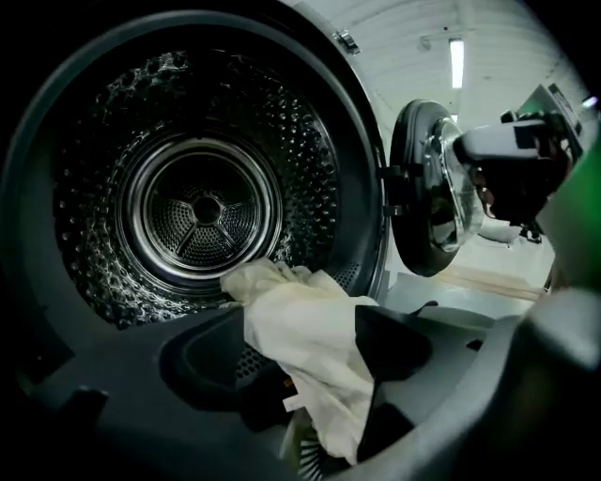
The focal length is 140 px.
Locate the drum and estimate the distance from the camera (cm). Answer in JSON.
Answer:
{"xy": [202, 211], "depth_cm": 42.2}

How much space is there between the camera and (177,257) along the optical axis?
382 millimetres

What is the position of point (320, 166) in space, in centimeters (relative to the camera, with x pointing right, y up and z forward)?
(5.6, 21.3, 38.6)

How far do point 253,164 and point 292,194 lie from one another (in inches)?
7.67

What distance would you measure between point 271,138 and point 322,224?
13.36 inches

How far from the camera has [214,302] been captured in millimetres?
422

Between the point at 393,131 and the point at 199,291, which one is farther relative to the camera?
the point at 199,291

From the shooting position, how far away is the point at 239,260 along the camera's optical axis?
0.520 meters

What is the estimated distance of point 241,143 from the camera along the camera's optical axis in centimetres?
43.9

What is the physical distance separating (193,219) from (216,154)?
242mm

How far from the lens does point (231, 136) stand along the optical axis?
0.408 m

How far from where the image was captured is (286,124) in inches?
13.38

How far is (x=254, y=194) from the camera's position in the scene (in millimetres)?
543

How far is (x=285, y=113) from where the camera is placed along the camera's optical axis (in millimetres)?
304

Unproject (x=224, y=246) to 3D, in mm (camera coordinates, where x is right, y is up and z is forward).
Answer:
(-287, -28, 491)

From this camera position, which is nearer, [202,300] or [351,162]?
[351,162]

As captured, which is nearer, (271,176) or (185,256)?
(185,256)

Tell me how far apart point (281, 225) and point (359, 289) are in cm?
43.3
